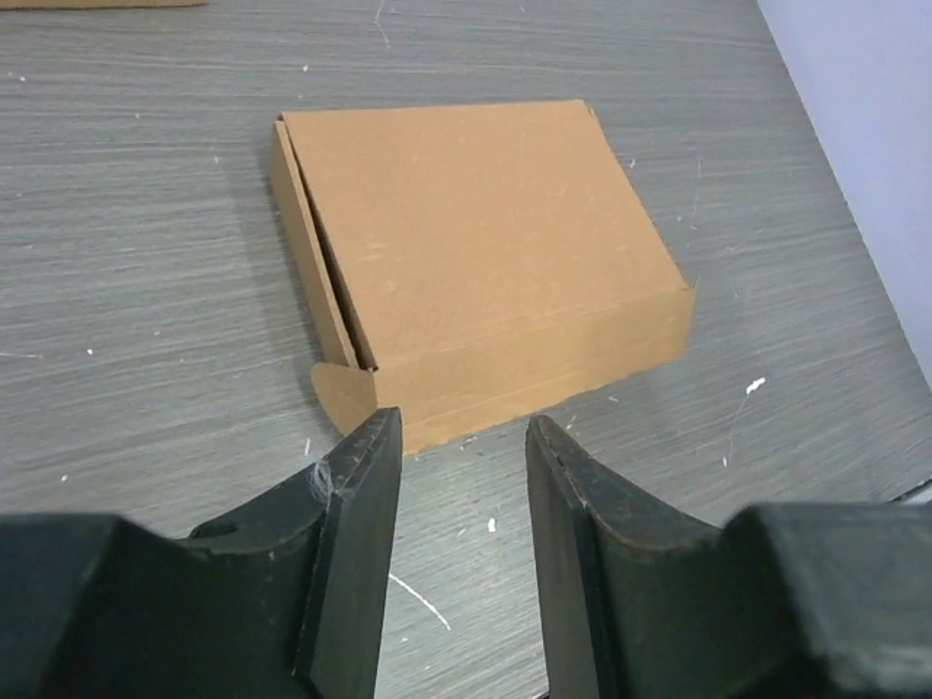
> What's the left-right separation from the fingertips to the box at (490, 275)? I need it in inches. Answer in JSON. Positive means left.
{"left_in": -0.6}
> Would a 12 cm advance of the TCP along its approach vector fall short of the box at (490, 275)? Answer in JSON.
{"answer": true}
